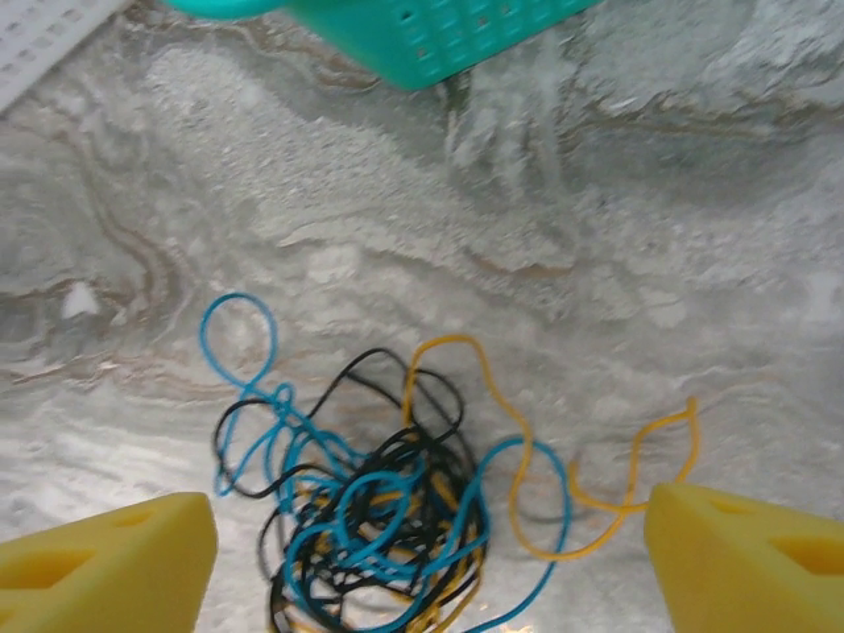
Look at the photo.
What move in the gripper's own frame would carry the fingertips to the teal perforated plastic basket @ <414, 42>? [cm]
Left by 0.4 cm, up by 8.2 cm, forward by 11.8 cm.
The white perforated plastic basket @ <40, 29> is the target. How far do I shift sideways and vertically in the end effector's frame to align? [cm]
Left by 18.0 cm, up by 9.2 cm.
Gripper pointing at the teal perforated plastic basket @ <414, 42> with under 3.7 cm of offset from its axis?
No.
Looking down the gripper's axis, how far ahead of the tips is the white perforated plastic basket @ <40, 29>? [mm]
206 mm.
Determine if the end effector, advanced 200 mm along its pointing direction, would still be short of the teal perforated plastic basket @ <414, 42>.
No.
